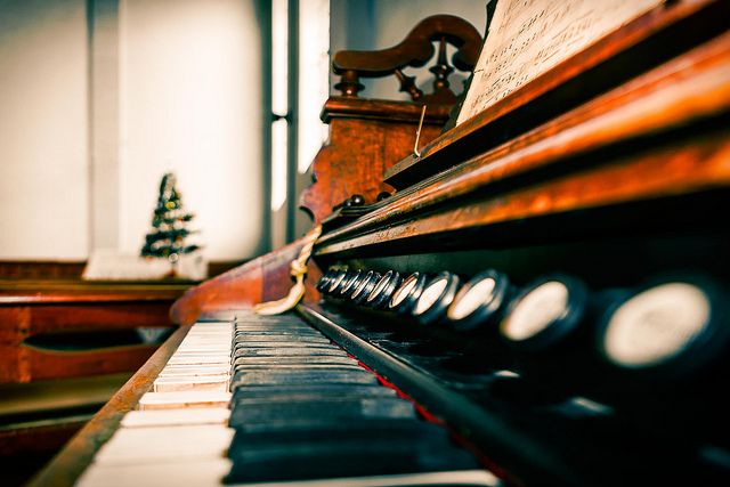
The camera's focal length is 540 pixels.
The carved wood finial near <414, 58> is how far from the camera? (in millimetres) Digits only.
704
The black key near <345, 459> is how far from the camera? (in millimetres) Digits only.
217
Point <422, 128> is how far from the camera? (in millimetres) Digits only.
660
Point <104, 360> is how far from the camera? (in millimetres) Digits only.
762
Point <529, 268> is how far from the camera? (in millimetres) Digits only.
289
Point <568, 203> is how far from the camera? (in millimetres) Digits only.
223
